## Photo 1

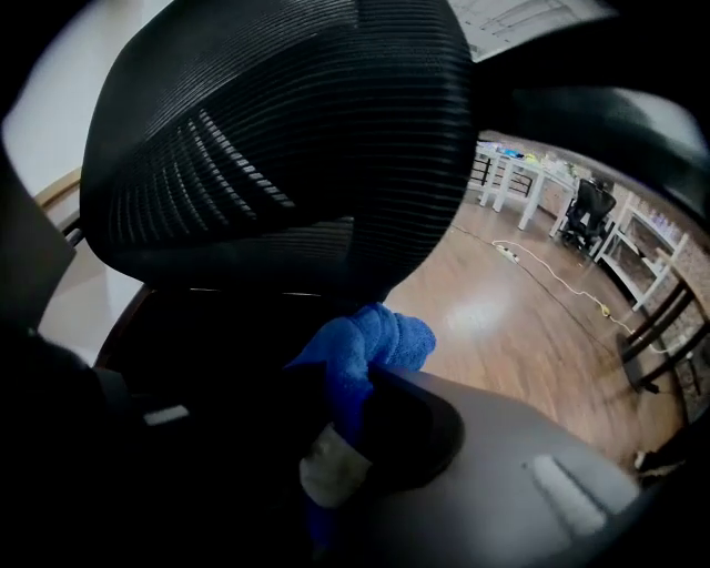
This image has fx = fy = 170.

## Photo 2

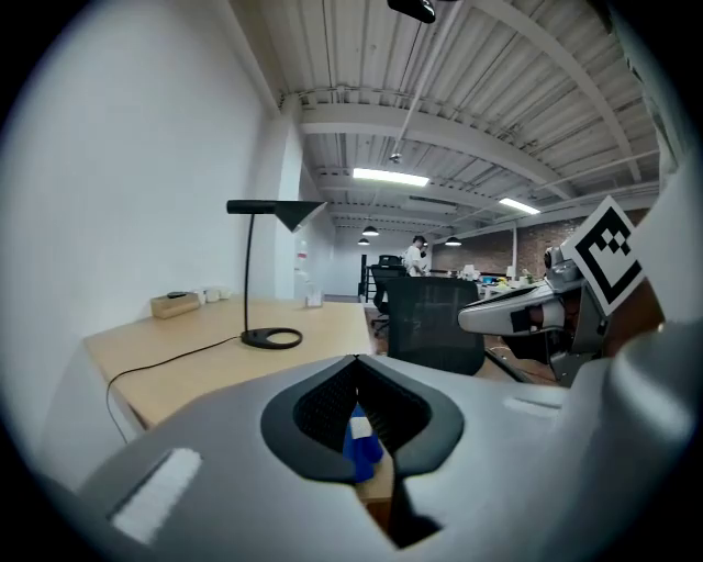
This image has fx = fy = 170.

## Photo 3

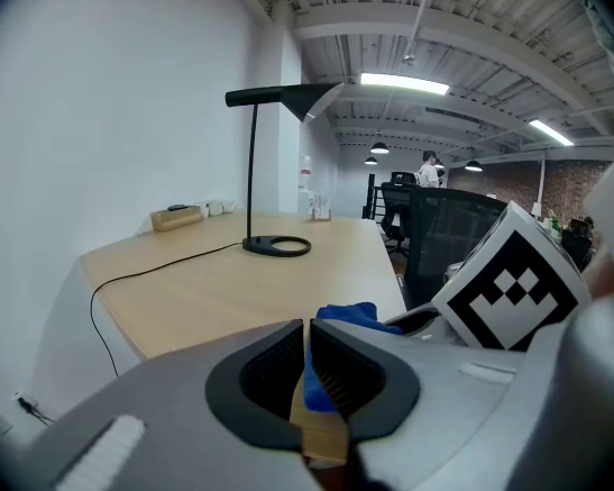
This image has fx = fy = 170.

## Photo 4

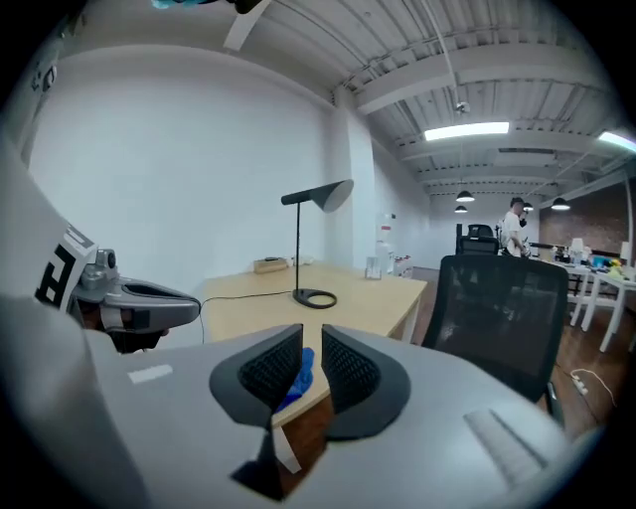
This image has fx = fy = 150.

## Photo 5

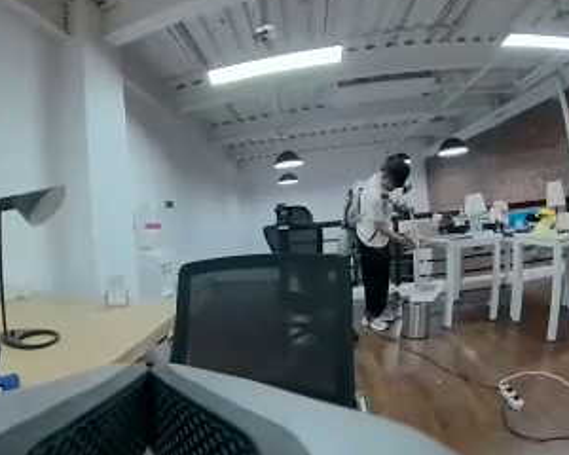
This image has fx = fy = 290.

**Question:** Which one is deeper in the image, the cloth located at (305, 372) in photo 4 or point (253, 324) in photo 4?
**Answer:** Point (253, 324) in photo 4

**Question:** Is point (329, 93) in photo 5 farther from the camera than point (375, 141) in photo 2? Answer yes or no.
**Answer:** Yes

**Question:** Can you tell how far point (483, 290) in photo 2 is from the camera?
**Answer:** About 105.9 inches

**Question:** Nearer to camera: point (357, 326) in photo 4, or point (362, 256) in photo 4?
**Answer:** Point (357, 326) in photo 4

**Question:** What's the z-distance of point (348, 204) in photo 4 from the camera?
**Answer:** About 58.9 inches

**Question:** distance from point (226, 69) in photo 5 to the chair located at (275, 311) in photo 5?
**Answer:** About 88.8 inches

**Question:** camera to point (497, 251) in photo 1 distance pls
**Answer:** About 42.9 inches

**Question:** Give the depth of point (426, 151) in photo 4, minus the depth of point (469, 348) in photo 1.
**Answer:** 67.8 inches

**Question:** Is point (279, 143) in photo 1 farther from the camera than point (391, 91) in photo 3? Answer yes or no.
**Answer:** No

